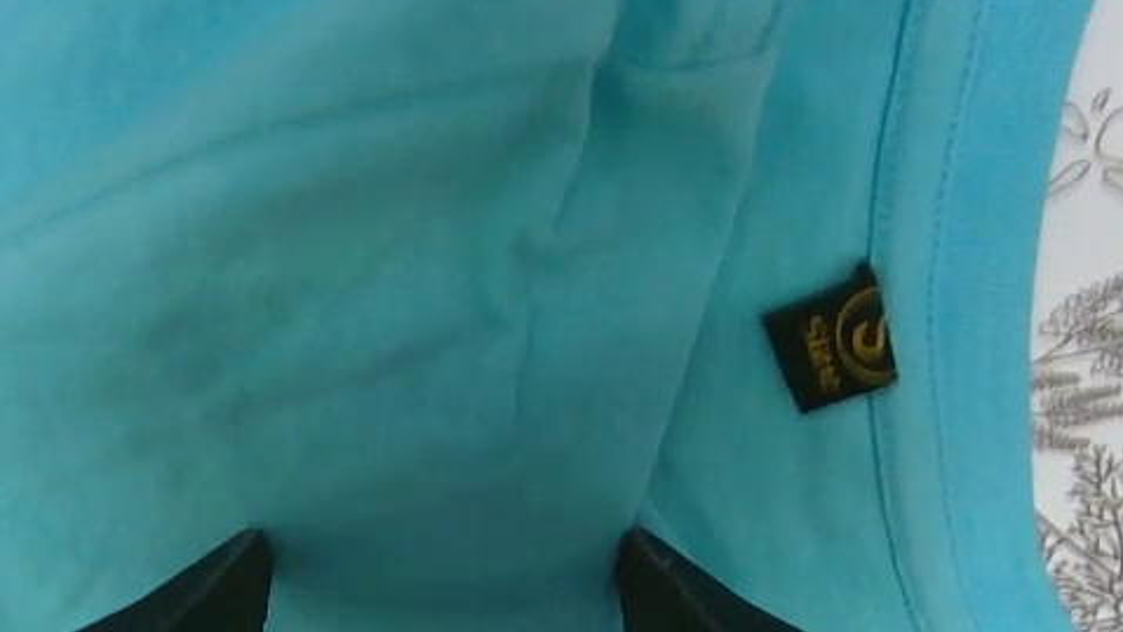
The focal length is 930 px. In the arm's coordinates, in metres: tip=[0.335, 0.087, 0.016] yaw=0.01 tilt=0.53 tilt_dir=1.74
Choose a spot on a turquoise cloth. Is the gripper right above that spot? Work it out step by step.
Turquoise cloth: pixel (353, 207)
Spot straight below the gripper: (448, 531)
Error right in the picture ≈ -0.014 m
Error up in the picture ≈ 0.054 m
Picture right, in the arm's axes = (cos(yaw), sin(yaw)) = (cos(0.01), sin(0.01)) = (1.000, 0.010)
Picture up, in the arm's axes = (-sin(yaw), cos(yaw)) = (-0.010, 1.000)
Move = error right × picture right + error up × picture up = -0.014 × (1.000, 0.010) + 0.054 × (-0.010, 1.000) = (-0.015, 0.054) m
Target = tip + move = (0.335, 0.087) + (-0.015, 0.054) = (0.320, 0.141) m
Distance to move = √((-0.015)² + 0.054²) = 0.056 m
Lined up (within 0.02 m)? 0.056 ≥ 0.02, so no
